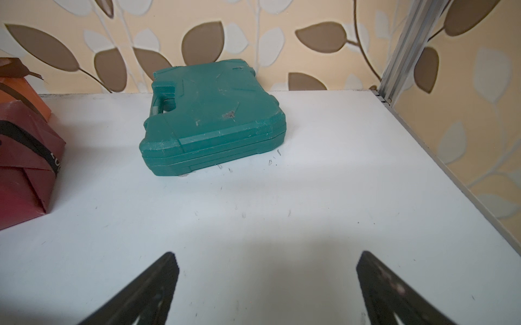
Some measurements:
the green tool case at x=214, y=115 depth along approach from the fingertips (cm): 19.4
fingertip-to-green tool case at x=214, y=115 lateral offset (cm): left by 7.3
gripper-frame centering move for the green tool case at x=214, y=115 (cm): left by 7.3, up by 2.4
